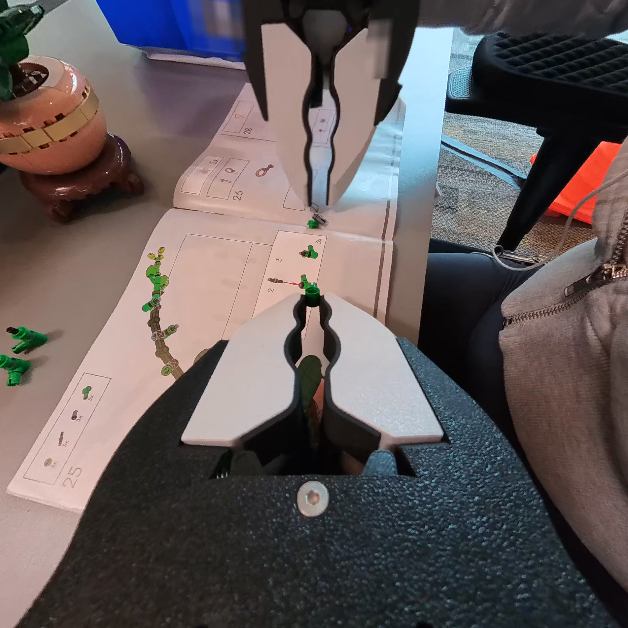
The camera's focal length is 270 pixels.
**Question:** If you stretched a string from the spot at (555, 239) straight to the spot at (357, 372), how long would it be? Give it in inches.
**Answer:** approximately 54.7 in

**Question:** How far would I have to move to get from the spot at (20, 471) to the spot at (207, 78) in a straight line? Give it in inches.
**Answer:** approximately 15.2 in

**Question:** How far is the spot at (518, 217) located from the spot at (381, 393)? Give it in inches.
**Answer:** approximately 19.3 in

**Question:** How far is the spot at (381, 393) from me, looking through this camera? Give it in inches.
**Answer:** approximately 2.9 in

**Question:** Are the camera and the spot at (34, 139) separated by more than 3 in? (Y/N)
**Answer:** Y

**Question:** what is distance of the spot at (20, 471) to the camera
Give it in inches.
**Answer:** approximately 5.4 in

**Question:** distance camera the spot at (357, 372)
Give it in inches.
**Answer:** approximately 3.2 in

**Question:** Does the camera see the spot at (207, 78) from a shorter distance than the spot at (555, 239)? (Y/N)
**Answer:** Y

